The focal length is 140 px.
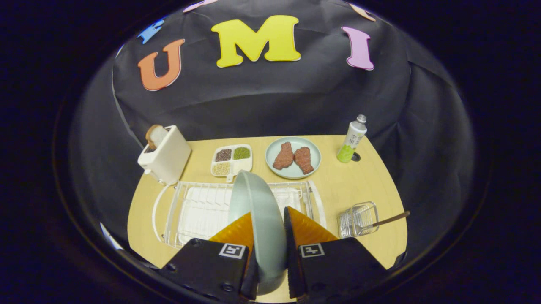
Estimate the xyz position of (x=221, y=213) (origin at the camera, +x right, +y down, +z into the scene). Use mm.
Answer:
(-155, 195, 346)

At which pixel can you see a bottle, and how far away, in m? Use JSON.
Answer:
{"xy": [351, 140], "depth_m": 0.392}

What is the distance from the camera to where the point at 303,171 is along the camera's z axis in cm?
45.4

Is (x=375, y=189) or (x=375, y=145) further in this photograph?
(x=375, y=145)

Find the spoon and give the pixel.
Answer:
(391, 218)

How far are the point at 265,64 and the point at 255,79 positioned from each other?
0.089 metres

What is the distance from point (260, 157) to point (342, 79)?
558 mm

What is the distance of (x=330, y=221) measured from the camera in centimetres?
32.2

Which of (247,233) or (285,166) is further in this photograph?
(285,166)

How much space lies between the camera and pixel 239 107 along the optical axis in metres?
0.588

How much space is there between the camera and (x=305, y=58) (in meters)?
0.410

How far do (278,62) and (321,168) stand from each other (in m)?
0.513

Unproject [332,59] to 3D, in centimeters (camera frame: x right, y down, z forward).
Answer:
(25.5, -47.7, 40.1)

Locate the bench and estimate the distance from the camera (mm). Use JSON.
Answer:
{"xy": [351, 186], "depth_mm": 405}

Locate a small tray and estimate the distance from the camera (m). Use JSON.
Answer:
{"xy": [231, 160], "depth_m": 0.503}

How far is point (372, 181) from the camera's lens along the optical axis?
1.345 feet

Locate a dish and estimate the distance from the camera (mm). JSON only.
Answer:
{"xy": [293, 172], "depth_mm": 466}

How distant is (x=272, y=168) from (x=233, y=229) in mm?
361

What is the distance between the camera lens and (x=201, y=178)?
0.451 m

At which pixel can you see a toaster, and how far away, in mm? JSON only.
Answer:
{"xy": [165, 158], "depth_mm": 350}

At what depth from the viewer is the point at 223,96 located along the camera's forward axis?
0.531 meters

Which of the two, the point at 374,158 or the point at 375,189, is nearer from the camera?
the point at 375,189

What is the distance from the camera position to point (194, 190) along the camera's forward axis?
39.4 centimetres
